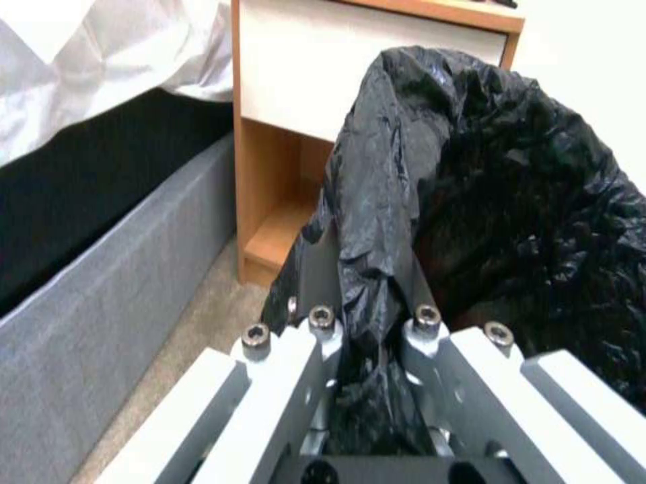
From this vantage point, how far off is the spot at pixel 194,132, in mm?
604 millimetres
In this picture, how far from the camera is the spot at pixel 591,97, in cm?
65.2 centimetres
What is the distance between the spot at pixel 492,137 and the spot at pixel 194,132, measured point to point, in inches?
21.7 inches
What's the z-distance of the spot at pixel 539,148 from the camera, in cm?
18.3 centimetres
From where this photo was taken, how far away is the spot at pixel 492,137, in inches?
6.9 inches
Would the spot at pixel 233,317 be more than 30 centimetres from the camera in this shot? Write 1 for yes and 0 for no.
1
